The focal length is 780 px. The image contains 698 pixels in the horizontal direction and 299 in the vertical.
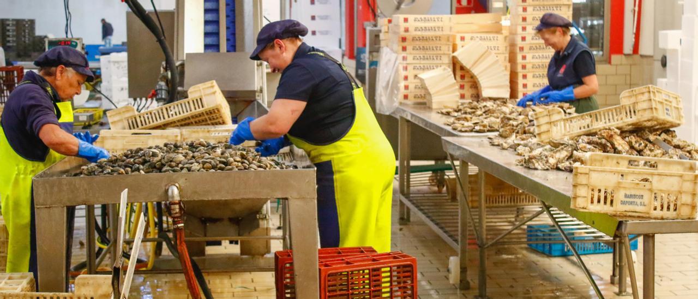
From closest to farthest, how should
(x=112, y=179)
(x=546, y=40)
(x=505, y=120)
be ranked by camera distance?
1. (x=112, y=179)
2. (x=505, y=120)
3. (x=546, y=40)

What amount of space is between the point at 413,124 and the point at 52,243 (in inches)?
184

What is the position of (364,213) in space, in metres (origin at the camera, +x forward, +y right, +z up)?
(3.66, 0.07, -0.30)

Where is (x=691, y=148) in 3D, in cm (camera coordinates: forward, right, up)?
(356, 157, 0)

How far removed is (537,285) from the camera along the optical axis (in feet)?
15.6

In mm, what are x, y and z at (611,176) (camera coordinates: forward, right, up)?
(2658, 898, -92)

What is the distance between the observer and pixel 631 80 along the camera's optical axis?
957cm

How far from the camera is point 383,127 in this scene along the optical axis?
7215mm

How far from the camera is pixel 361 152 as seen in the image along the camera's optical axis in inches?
143

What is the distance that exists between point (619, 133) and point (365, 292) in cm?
154

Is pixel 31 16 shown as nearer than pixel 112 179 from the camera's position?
No

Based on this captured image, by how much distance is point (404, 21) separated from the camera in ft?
21.0

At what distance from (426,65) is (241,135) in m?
3.01

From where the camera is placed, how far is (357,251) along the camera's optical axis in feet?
10.3

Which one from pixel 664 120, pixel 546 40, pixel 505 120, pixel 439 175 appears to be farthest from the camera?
pixel 439 175

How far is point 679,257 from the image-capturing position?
17.4ft

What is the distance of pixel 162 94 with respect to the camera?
5.38m

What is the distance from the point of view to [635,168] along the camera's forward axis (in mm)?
2758

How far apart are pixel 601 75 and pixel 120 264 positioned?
27.0ft

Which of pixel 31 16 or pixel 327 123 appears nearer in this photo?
pixel 327 123

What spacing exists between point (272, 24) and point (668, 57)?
15.1ft

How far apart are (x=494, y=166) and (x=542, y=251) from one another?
1993 millimetres

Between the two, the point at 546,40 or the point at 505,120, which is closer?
the point at 505,120
